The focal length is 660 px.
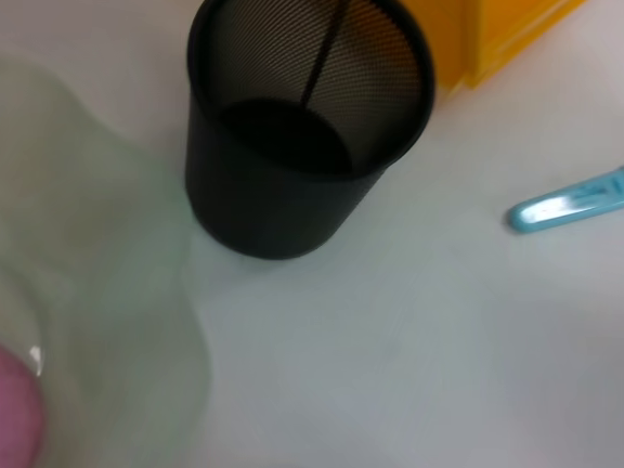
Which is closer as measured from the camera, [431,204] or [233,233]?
[233,233]

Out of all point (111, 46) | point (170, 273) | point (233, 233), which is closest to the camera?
point (170, 273)

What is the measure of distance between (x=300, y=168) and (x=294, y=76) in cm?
4.4

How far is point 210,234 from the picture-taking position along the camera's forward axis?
11.85 inches

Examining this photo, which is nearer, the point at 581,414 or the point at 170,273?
the point at 170,273

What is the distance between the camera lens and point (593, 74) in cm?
37.2

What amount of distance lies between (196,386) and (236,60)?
0.13 meters

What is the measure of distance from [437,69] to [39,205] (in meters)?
0.19

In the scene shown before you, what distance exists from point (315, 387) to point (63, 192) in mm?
136

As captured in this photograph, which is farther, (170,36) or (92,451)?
(170,36)

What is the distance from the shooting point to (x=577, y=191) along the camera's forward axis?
1.110ft

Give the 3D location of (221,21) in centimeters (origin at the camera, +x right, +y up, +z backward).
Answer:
(-3.1, 7.4, -22.7)

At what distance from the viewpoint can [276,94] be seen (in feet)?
1.02

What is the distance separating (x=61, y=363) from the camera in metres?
0.27

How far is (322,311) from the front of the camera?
302 millimetres

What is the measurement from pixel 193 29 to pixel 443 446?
0.668 feet

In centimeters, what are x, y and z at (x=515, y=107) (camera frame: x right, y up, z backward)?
(10.8, 6.7, -35.5)

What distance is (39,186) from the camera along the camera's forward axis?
0.896 ft

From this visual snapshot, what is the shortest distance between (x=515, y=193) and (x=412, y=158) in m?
0.06

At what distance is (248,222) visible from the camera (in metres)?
0.26

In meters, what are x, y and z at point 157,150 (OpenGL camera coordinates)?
(-0.073, 0.040, -0.308)

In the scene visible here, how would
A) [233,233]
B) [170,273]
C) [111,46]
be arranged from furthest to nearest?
[111,46] > [233,233] > [170,273]

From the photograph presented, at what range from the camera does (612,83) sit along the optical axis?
373mm
